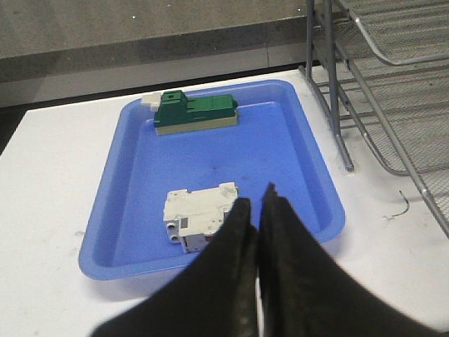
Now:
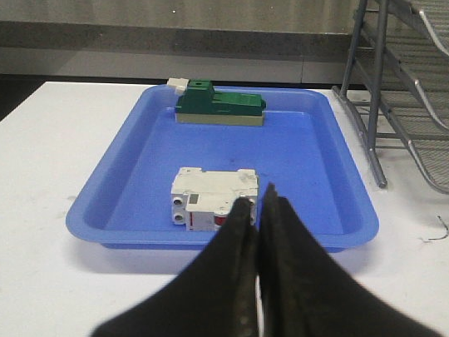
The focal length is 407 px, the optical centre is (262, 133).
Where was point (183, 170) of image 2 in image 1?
[171, 195]
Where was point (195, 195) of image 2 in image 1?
[185, 219]
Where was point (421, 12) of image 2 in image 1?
[357, 20]
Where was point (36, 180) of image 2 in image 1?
[43, 221]
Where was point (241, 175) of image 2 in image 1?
[222, 189]
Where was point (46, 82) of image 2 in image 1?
[27, 112]
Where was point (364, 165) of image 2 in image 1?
[333, 150]
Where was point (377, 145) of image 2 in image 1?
[342, 127]
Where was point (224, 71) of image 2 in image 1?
[194, 71]
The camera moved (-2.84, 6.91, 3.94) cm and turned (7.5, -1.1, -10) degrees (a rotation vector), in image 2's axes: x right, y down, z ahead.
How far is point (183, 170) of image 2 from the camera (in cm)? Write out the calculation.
Same point in image 1: (171, 195)
Lens distortion: small
With the camera's turn undone = (171, 195) rotated by (-7.5, 1.1, 10) degrees = (163, 234)
Parallax in y = 234 - 170 = 64 px
Pixels from centre = 234 - 133 = 101 px
Depth = (focal length · move down - pixels from centre · move ahead) / parallax = (407 · 6.91 - 101 · 3.94) / 64 = (2812.37 - 397.94) / 64 = 2414.43 / 64 = 37.7 cm
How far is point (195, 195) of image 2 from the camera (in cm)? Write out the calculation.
Same point in image 1: (185, 219)
Lens distortion: small
With the camera's turn undone = (185, 219) rotated by (-7.5, 1.1, 10) degrees = (172, 261)
Parallax in y = 261 - 195 = 66 px
Pixels from centre = 261 - 133 = 128 px
Depth = (focal length · move down - pixels from centre · move ahead) / parallax = (407 · 6.91 - 128 · 3.94) / 66 = (2812.37 - 504.32) / 66 = 2308.05 / 66 = 35.0 cm
